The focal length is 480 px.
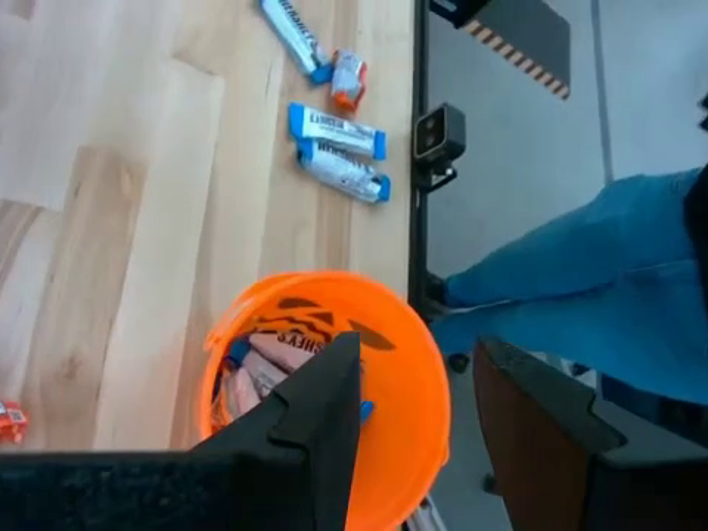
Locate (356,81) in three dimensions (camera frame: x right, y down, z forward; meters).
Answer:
(0.002, -0.167, 0.437)

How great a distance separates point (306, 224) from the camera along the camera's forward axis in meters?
0.401

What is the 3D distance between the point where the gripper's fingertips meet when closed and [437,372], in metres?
0.192

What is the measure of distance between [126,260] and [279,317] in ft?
0.360

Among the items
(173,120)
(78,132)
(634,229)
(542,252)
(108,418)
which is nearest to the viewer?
(108,418)

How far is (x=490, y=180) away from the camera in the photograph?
1789 mm

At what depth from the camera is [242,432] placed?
6.3 centimetres

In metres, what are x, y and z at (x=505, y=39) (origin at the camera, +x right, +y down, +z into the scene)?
(0.638, -0.954, 1.982)

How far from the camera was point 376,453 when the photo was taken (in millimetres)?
313

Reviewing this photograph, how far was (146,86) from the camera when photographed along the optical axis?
36.1cm

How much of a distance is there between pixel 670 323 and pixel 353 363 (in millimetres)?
764

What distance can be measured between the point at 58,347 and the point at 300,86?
0.282 metres

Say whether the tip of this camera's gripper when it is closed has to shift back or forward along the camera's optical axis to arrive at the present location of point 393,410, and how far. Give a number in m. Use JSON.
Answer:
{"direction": "forward", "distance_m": 0.214}

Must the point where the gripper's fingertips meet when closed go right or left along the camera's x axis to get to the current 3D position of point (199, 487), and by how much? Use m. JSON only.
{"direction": "left", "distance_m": 0.027}

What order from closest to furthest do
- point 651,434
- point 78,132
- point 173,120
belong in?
point 651,434 < point 78,132 < point 173,120

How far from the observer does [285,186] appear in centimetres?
40.0

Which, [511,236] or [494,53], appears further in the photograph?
[494,53]

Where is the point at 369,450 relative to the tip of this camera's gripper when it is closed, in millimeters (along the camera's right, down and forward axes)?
(-5, 105, 211)

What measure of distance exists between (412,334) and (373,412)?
3.09 inches

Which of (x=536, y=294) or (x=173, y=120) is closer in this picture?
(x=173, y=120)

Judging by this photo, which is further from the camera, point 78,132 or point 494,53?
point 494,53

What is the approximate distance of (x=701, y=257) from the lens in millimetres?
646

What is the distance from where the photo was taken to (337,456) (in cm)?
7.4

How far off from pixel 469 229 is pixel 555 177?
0.617m

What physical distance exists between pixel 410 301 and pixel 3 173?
12.34 inches

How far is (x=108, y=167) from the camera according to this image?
335mm

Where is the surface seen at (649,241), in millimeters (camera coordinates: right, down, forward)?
(461, -38, 719)
